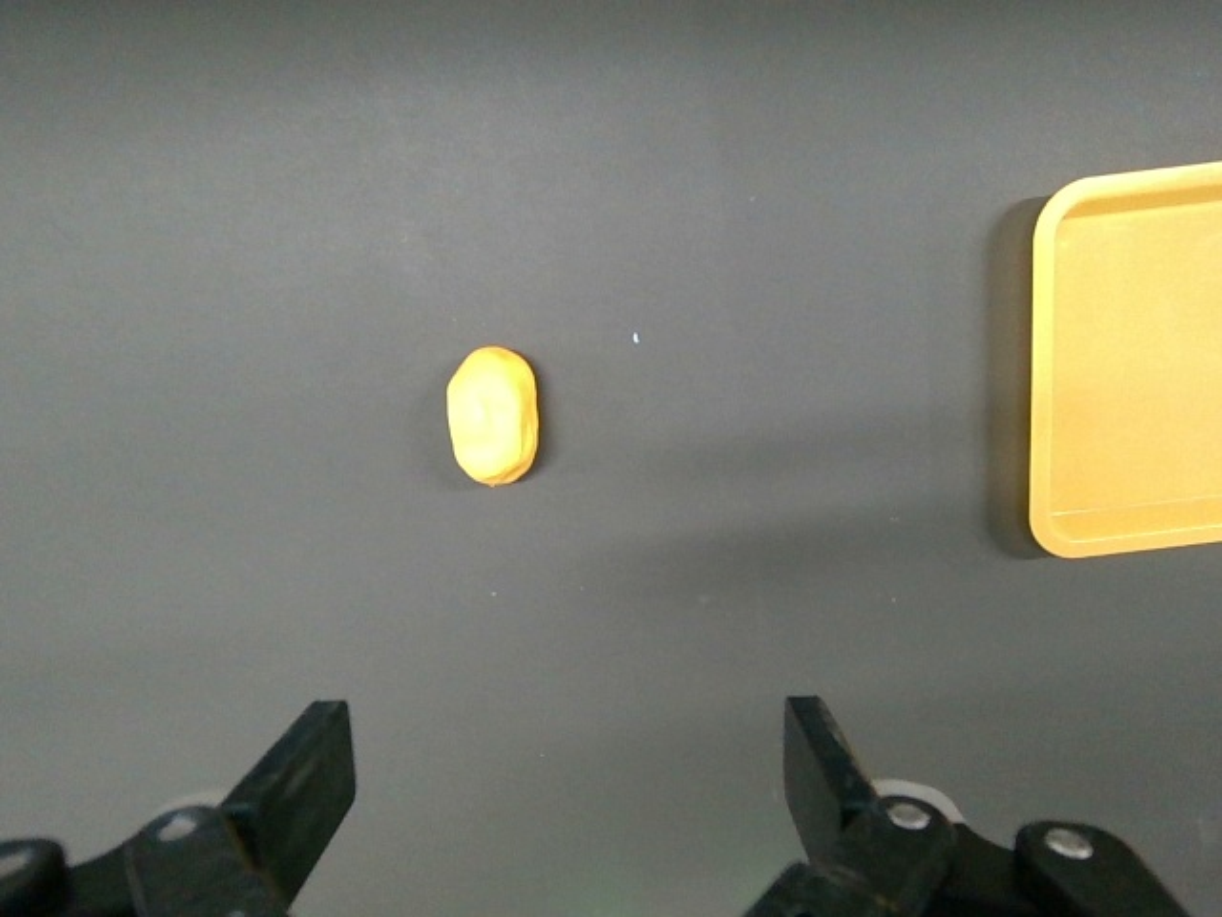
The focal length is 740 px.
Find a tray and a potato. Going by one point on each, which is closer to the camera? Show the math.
Tray: at (1127, 363), depth ≈ 52.4 cm
Potato: at (495, 415), depth ≈ 47.6 cm
Comparison: 47.6 < 52.4
Closer to the camera: potato
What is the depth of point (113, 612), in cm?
55.9
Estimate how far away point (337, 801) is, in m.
0.14
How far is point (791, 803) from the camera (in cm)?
14.6
